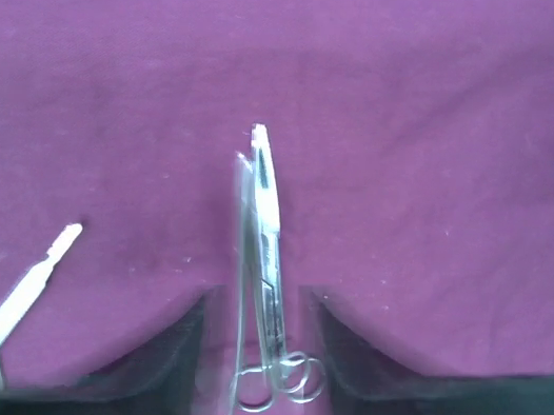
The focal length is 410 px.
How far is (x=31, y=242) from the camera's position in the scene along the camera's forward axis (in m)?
0.184

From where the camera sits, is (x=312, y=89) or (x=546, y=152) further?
(x=546, y=152)

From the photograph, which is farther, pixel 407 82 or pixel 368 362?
pixel 407 82

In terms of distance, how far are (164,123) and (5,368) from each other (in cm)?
14.3

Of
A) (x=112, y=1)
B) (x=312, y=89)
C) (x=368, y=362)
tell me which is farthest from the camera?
(x=312, y=89)

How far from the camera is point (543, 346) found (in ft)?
0.839

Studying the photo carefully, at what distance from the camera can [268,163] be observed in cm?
19.3

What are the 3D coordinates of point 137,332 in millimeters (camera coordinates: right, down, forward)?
(-70, 63, 205)

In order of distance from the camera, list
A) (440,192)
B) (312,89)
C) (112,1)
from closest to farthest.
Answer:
(112,1) → (312,89) → (440,192)

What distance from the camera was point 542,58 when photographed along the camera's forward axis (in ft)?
0.662

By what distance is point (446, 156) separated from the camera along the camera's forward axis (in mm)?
206

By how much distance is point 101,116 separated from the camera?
17.4cm

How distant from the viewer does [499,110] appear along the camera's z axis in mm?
205

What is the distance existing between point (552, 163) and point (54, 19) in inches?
9.71

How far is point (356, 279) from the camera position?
0.713 feet

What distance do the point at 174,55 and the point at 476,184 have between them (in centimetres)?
16.1

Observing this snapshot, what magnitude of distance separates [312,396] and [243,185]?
13.1 cm

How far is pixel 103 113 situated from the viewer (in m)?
0.174

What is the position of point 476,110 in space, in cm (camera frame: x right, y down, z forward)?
(9.9, -4.8, 20.3)

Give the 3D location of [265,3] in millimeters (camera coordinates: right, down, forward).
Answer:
(-5, -85, 173)

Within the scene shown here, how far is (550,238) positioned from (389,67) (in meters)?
0.141

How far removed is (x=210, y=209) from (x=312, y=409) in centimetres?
13.6

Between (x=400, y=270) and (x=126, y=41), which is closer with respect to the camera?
(x=126, y=41)
